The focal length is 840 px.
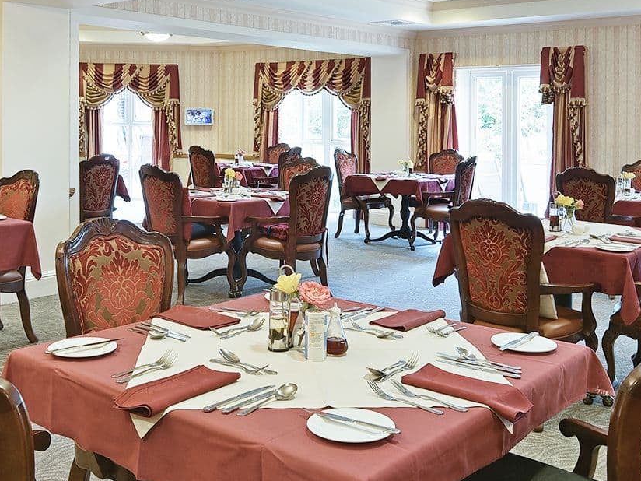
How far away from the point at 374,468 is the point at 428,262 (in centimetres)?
774

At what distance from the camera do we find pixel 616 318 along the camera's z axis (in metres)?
4.34

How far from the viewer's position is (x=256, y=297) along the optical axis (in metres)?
3.06

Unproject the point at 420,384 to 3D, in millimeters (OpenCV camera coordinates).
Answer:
(248, 356, 2100)

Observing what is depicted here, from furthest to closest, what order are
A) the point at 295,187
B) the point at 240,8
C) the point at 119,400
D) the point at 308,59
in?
the point at 308,59 > the point at 240,8 > the point at 295,187 > the point at 119,400

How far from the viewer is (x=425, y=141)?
11967 millimetres

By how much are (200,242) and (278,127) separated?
23.6 feet

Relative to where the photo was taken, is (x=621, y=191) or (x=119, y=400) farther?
(x=621, y=191)

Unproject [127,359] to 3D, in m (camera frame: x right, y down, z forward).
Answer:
(-0.53, 0.33, 2.31)

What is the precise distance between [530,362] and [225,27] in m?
7.74

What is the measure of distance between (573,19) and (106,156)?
584 cm

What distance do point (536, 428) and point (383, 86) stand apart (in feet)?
34.5

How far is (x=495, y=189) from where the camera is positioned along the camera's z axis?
38.8 ft

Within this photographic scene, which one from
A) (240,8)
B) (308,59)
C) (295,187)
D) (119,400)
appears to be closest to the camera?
(119,400)

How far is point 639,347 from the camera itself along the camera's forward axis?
500cm

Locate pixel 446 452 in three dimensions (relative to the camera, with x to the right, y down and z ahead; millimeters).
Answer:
(264, 446, 1784)

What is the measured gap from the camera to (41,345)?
241 centimetres

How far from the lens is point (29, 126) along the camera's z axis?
709 cm

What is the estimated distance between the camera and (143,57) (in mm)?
14146

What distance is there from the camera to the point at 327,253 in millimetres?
9764

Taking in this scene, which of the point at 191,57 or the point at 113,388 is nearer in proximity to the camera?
the point at 113,388

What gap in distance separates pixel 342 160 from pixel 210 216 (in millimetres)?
4536
